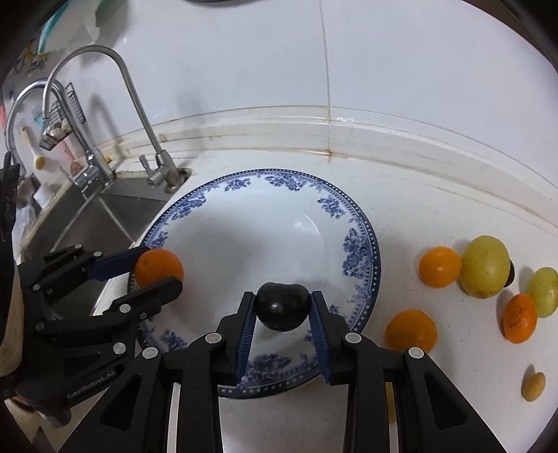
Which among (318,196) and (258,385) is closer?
(258,385)

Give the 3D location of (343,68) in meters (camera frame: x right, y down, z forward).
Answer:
(0.068, -0.192, 0.176)

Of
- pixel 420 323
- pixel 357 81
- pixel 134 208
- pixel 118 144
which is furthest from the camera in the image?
pixel 118 144

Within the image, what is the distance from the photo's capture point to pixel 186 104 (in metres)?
0.275

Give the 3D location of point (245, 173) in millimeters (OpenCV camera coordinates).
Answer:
(-42, -76, 234)

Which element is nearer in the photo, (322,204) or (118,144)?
(322,204)

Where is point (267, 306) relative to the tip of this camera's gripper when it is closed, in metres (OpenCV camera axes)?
(-0.008, -0.004, -0.026)

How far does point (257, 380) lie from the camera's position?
0.107 m

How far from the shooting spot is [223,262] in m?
0.174

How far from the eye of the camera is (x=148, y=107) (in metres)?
0.293

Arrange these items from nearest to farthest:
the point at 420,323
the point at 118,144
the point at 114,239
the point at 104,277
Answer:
1. the point at 420,323
2. the point at 104,277
3. the point at 114,239
4. the point at 118,144

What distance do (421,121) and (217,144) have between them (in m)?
0.297

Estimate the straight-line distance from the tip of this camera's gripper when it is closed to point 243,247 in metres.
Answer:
0.069

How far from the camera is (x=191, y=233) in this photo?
0.653ft

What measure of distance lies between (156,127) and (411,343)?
18.90 inches

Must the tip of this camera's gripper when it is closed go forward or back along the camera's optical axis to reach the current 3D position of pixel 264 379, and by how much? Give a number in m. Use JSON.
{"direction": "back", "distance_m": 0.022}

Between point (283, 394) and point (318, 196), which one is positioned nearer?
point (283, 394)

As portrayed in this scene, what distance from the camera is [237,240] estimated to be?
0.613ft

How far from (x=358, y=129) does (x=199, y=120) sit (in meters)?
0.245

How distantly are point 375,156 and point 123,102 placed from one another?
49.1cm

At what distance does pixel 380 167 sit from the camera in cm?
23.7

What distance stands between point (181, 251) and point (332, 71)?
0.253 m

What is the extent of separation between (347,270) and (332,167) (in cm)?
14.6

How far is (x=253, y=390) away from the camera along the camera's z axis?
0.335 ft

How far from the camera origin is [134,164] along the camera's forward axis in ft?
1.231

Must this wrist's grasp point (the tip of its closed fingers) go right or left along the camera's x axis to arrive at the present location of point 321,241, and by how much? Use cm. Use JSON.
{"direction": "right", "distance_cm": 3.0}

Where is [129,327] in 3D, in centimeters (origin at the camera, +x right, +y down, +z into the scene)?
(-8.3, 4.7, 8.8)
